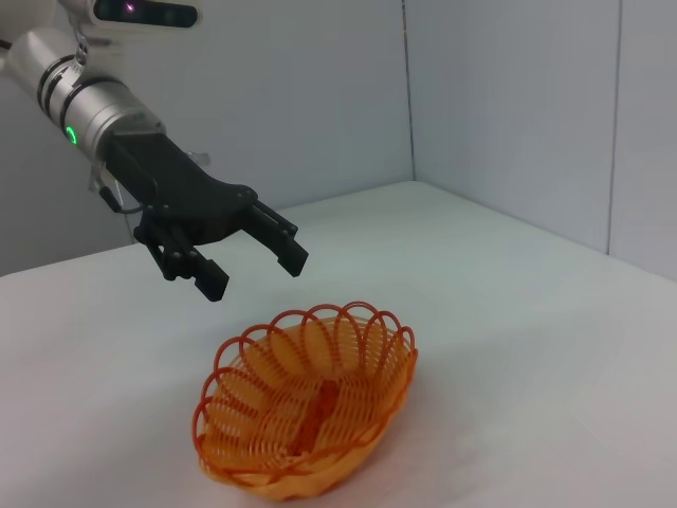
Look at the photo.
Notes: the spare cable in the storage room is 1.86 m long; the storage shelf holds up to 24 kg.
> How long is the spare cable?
The spare cable is 1.86 m long.
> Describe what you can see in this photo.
A robot arm with a dark two-fingered gripper reaches in from the upper left over a white surface. Below it is an orange woven basket with a looped rim, holding a small red object. Plain pale grey walls stand behind.
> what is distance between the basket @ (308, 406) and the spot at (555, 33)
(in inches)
around 18.1 inches
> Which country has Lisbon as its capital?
Portugal
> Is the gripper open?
Yes, it is open.
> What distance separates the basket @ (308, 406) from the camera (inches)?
around 18.3 inches
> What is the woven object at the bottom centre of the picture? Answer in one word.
Basket
